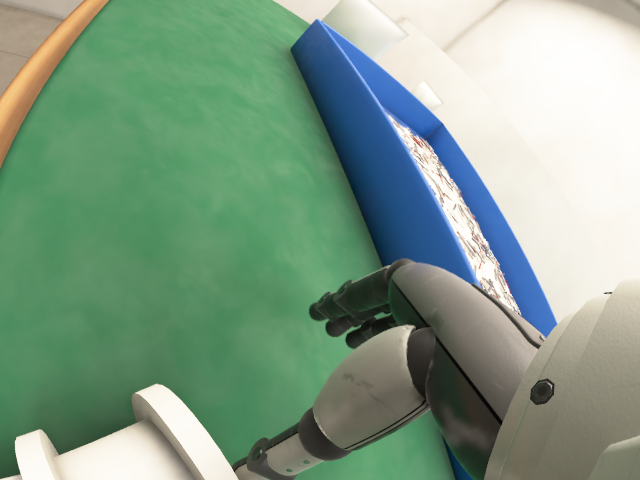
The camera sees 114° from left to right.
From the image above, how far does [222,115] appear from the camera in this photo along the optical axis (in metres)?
0.301

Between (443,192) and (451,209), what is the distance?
2.22 inches

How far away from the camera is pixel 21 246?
0.117 metres

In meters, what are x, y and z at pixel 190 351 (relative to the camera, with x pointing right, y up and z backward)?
(-0.071, -0.061, -0.160)

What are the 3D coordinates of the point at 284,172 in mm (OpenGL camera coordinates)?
(-36, 68, -319)

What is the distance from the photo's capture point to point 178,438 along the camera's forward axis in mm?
80

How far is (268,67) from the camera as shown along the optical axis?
454 millimetres

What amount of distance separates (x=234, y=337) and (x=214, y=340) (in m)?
0.014

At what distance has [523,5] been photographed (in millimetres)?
1556

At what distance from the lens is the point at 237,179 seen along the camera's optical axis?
0.265 meters

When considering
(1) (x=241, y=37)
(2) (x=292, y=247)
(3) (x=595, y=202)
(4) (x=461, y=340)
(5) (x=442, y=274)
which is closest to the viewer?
(4) (x=461, y=340)

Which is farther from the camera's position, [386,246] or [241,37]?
[241,37]

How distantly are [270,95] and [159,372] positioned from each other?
0.367 meters

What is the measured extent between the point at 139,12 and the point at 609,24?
2.438 metres

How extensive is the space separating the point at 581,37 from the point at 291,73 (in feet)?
6.888

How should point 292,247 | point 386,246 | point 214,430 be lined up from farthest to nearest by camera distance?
point 386,246 → point 292,247 → point 214,430

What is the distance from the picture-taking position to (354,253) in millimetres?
325

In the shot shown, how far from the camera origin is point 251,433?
0.509 feet

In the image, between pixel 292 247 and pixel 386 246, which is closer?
pixel 292 247

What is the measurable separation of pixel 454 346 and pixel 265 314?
164 millimetres

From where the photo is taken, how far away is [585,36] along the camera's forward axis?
124.3cm

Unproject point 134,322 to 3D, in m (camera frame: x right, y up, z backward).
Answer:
(-0.097, -0.043, -0.147)

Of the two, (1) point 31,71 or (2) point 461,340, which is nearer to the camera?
(2) point 461,340
